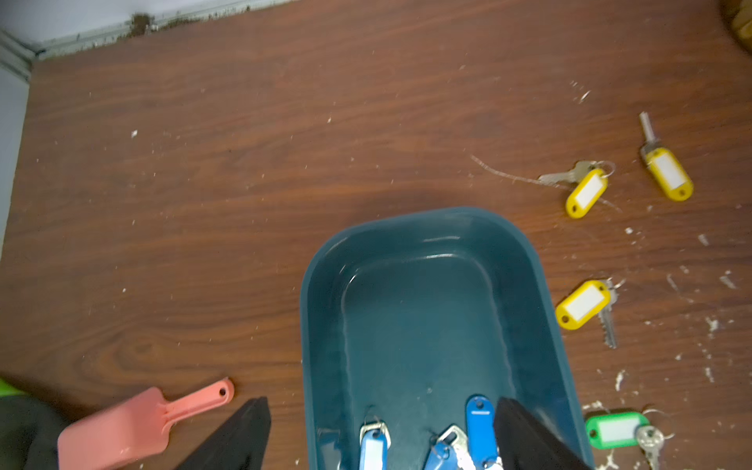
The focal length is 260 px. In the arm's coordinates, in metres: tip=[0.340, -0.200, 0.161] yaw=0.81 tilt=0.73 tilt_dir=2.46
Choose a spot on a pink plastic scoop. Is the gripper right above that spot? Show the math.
Pink plastic scoop: pixel (141, 423)
Where the gripper would land: (387, 355)
Error right in the image ≈ -0.213 m
Error up in the image ≈ -0.053 m
Image right, in the arm's axes = (cos(yaw), sin(yaw)) = (cos(0.81), sin(0.81)) = (0.689, 0.724)
Image up, in the arm's axes = (-sin(yaw), cos(yaw)) = (-0.724, 0.689)
Move = error right * image right + error up * image up = -0.213 * (0.689, 0.724) + (-0.053) * (-0.724, 0.689) = (-0.108, -0.191) m
New position = tip + move = (0.340, -0.200) + (-0.108, -0.191) = (0.232, -0.391) m
Distance to move = sqrt((-0.108)^2 + (-0.191)^2) = 0.219 m
Lined up (within 0.02 m)? 0.219 >= 0.02, so no
